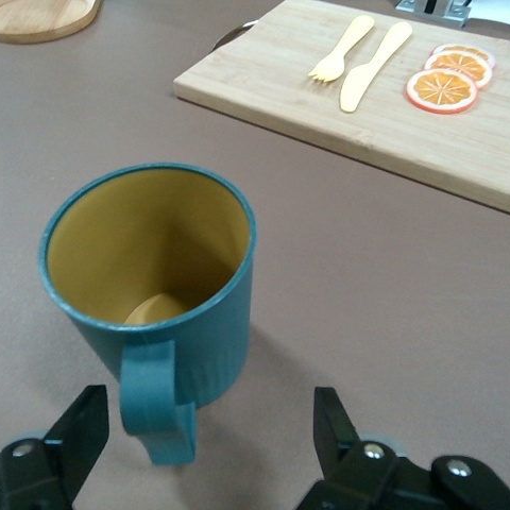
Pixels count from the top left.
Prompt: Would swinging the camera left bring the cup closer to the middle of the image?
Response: yes

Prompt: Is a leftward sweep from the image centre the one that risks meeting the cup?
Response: yes

